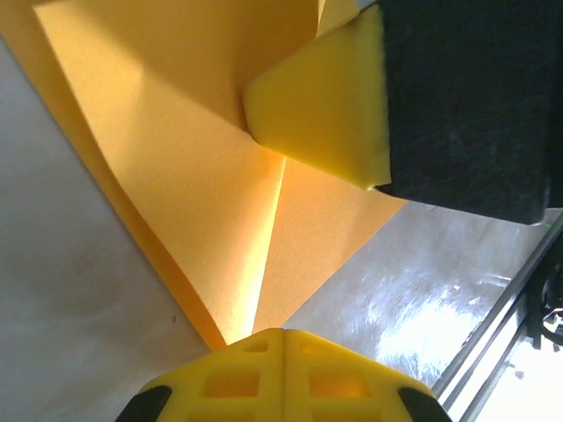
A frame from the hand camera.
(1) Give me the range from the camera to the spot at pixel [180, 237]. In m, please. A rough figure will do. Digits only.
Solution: 0.09
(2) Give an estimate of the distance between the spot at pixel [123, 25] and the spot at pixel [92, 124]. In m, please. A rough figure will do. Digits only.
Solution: 0.02
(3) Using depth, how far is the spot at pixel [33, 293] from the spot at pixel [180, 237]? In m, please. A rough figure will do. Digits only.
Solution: 0.03
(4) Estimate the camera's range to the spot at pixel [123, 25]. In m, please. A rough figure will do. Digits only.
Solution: 0.08
